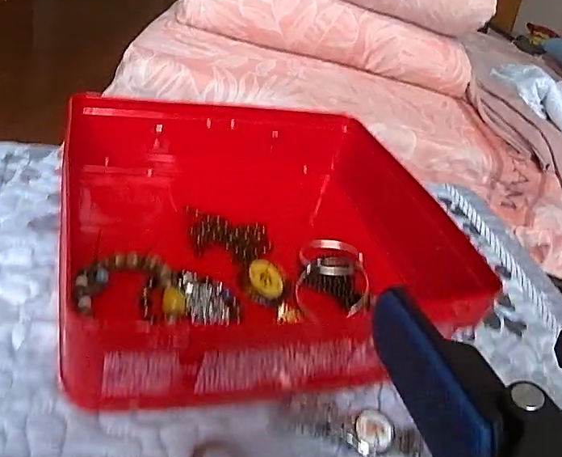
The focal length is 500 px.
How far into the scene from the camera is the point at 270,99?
0.801m

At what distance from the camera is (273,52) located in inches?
37.09

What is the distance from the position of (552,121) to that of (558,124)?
0.114 feet

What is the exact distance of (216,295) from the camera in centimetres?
30.8

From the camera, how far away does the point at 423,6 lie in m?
0.903

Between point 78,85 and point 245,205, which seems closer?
point 245,205

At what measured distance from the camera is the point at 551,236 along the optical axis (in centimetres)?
92.2

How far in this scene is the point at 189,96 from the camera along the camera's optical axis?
779 mm

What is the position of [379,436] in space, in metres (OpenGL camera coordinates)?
(0.059, -0.115, -0.256)

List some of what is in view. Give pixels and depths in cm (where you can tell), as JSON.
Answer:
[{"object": "silver wristwatch", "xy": [370, 432], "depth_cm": 25.6}, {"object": "red plastic box", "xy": [216, 375], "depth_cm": 22.8}, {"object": "yellow pendant", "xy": [265, 278], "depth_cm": 32.8}, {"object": "silver bangle", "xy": [333, 274]}]

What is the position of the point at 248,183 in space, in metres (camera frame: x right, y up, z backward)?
(-0.029, 0.040, -0.436)

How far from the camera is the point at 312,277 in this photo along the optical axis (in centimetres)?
34.5

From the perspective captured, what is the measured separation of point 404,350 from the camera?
105 millimetres

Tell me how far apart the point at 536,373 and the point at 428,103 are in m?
0.731

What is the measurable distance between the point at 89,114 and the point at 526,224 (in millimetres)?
855

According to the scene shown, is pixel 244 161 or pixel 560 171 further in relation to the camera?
pixel 560 171

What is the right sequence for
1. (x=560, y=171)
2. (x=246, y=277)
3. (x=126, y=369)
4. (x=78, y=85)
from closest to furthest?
(x=126, y=369) → (x=246, y=277) → (x=560, y=171) → (x=78, y=85)

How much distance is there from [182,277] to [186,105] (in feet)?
0.487
